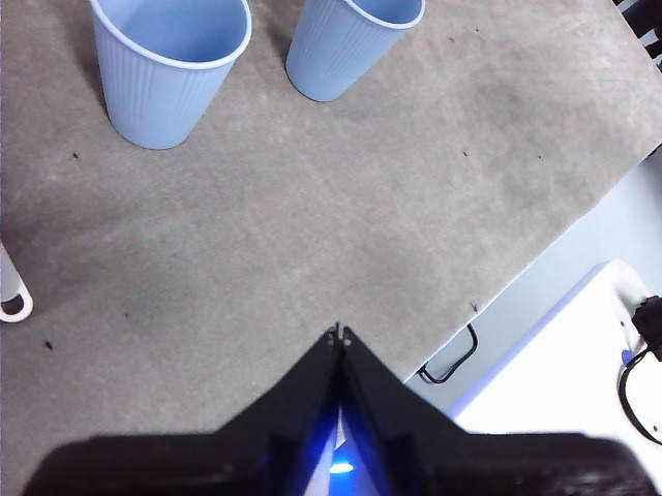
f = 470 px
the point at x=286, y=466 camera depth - 6.6 cm.
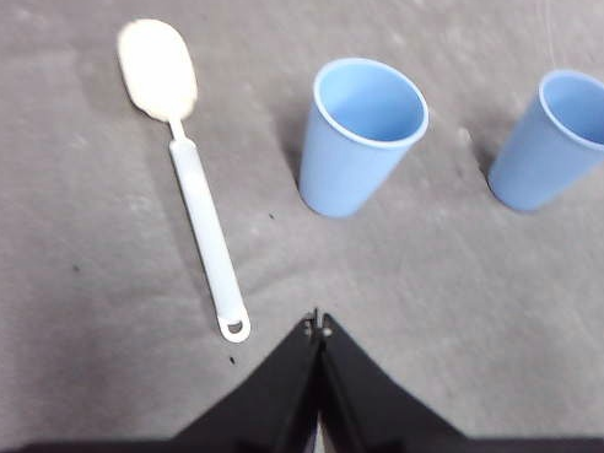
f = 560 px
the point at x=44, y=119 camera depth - 44.2 cm.
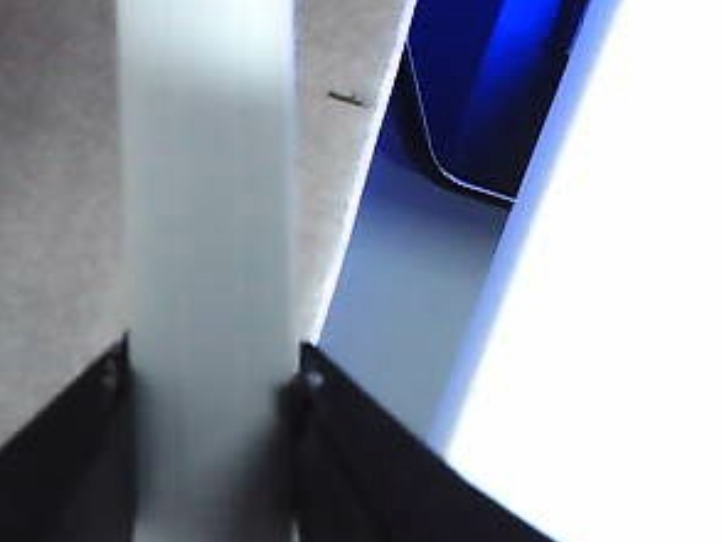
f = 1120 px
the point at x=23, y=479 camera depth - 9.6 cm.
